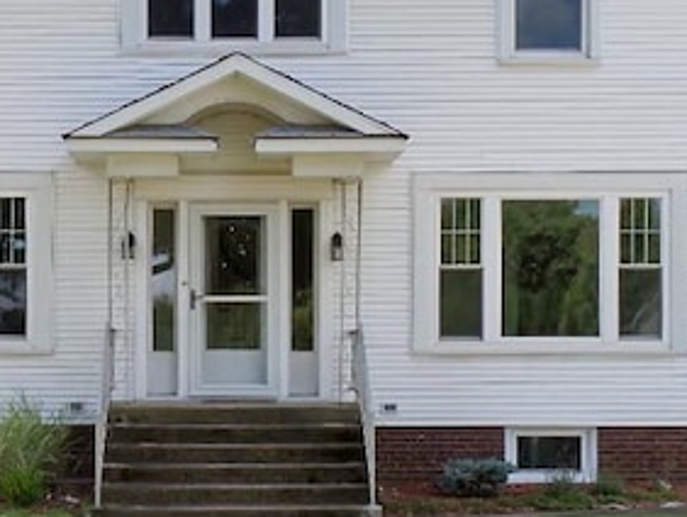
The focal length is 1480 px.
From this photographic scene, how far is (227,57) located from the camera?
47.9ft

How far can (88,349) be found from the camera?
1510 cm

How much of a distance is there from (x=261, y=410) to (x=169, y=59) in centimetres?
372

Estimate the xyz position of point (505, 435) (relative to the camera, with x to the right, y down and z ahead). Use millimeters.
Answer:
(1660, 1820, 15639)

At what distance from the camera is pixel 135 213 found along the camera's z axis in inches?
598

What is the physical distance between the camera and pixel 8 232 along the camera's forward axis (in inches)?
592

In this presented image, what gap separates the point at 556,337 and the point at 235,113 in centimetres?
406

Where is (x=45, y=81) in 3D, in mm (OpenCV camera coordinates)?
(-3061, -1813, 14976)

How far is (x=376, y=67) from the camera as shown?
50.3 ft

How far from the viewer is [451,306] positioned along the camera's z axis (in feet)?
51.1

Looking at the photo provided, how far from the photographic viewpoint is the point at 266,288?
15.5 m

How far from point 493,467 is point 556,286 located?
208 centimetres

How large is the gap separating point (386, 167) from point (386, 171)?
0.06 meters

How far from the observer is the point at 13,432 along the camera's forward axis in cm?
1390

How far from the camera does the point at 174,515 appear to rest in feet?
42.5

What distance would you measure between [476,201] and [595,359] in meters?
2.04

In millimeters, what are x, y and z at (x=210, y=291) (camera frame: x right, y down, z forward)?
(-1386, 344, 15436)

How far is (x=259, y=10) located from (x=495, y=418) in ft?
16.0
